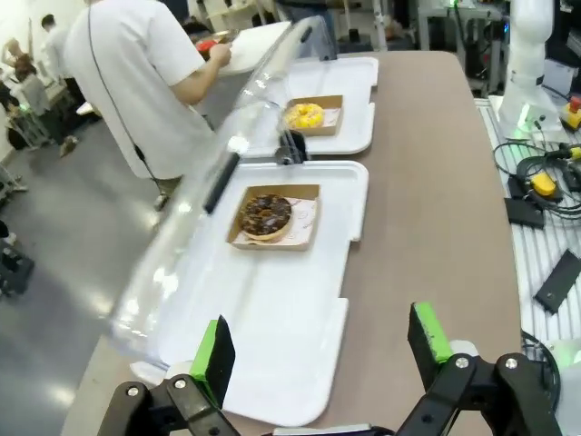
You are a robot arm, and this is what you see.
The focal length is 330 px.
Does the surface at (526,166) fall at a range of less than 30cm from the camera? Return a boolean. False
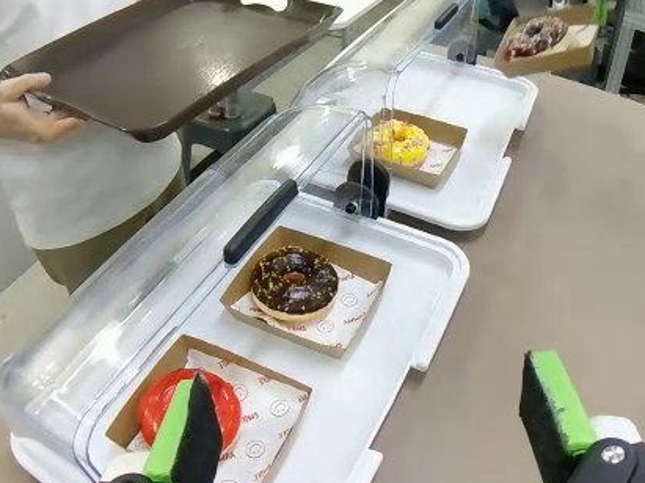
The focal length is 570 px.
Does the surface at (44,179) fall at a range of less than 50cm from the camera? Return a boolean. False
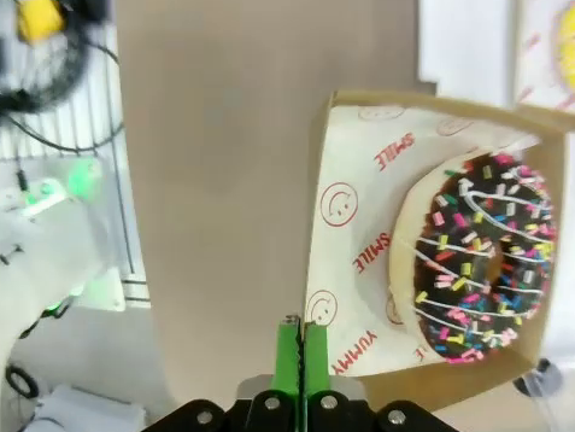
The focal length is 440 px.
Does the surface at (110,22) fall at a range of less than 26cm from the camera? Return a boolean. False
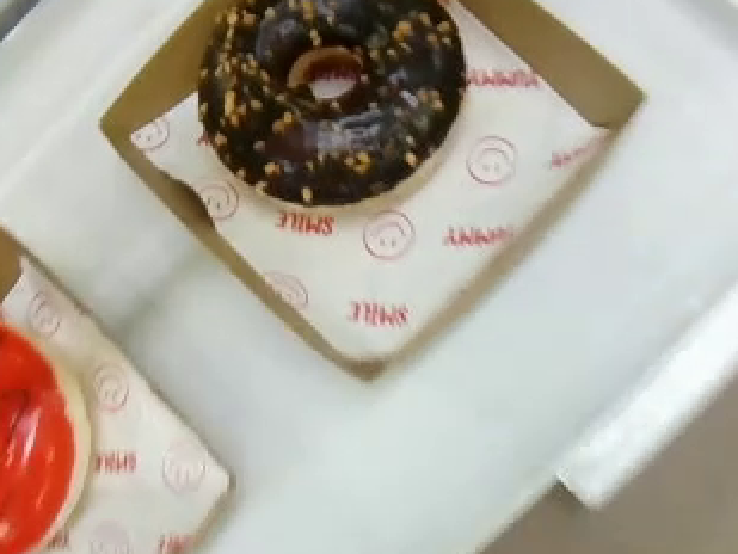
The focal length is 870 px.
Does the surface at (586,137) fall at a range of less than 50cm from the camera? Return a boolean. True
